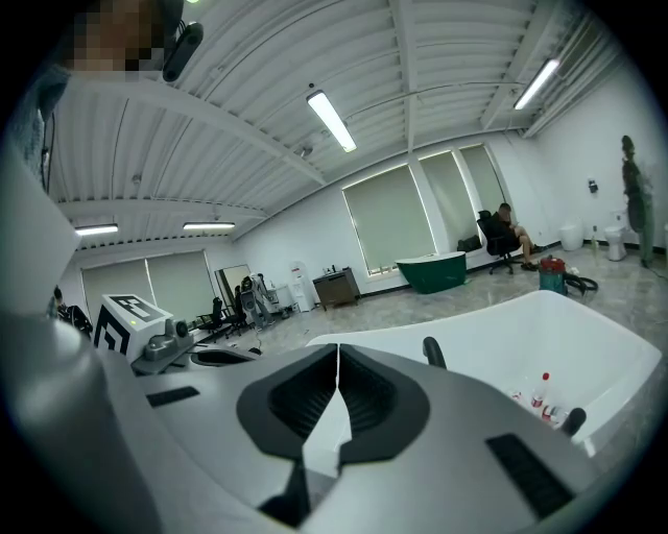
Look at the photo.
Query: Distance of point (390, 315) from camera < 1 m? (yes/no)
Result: no
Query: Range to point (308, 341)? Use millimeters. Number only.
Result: 2222
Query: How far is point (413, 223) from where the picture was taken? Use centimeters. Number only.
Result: 308.1
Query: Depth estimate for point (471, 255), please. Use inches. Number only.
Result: 100.6
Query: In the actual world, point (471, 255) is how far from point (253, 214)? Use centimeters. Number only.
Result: 498.3
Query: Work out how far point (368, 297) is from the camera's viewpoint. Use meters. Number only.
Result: 3.446
